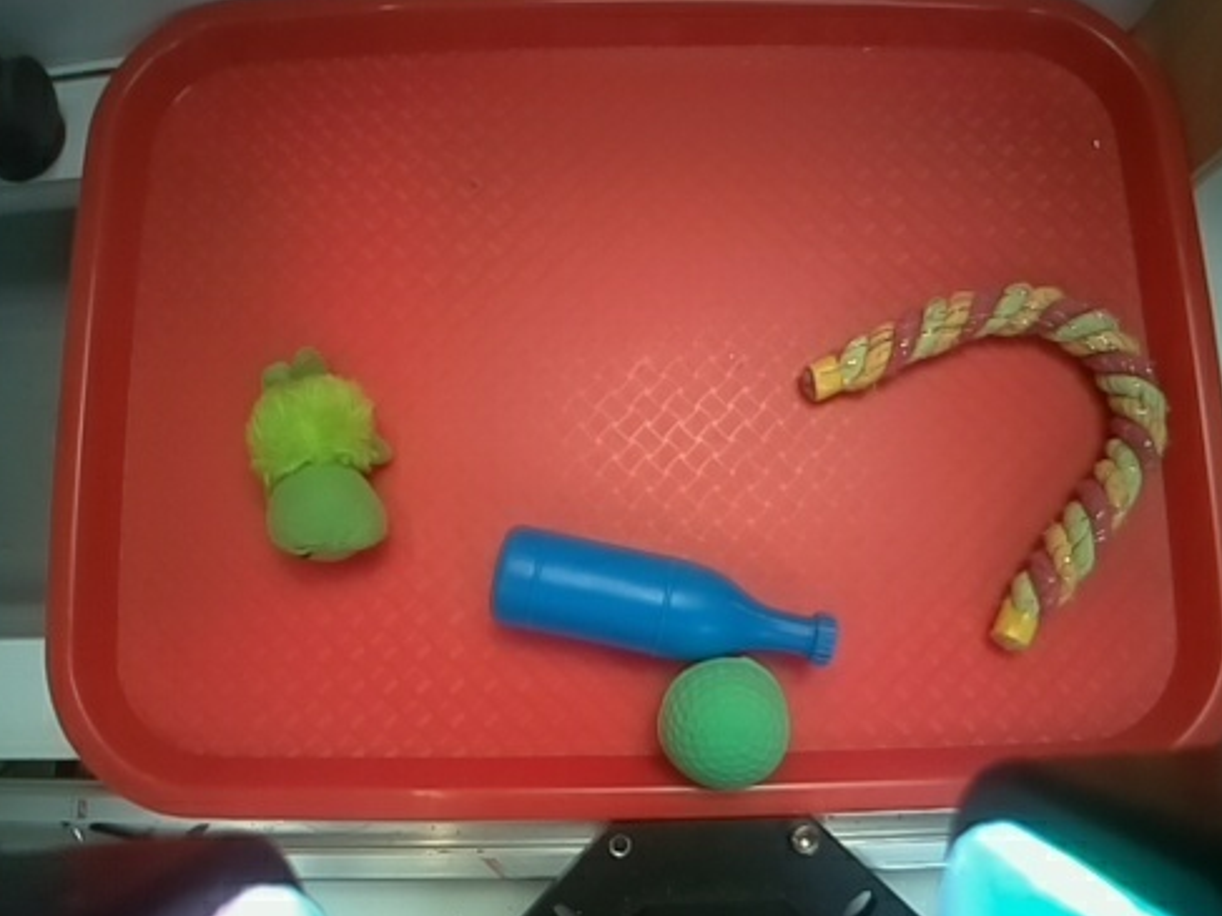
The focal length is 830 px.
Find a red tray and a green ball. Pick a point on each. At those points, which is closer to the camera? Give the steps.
Red tray: pixel (636, 189), depth ≈ 28.9 cm
Green ball: pixel (723, 721), depth ≈ 24.3 cm
Comparison: 24.3 < 28.9
Closer: green ball
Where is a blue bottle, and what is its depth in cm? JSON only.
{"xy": [651, 601], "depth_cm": 25.0}
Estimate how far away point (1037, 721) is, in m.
0.275
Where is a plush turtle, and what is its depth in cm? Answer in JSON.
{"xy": [317, 460], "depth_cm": 25.3}
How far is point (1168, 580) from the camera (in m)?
0.279
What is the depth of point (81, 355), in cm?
27.3
